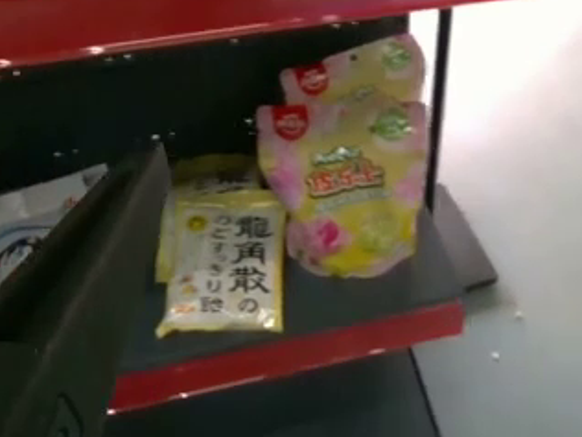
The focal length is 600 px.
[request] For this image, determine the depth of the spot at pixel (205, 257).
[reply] About 699 mm
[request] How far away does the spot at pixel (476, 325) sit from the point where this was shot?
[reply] About 1227 mm
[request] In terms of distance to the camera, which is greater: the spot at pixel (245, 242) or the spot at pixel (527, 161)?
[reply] The spot at pixel (527, 161)
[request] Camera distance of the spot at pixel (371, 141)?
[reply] About 594 mm
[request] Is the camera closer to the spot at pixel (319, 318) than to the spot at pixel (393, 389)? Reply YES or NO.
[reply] YES
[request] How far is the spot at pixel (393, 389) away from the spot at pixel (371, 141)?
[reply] About 590 mm
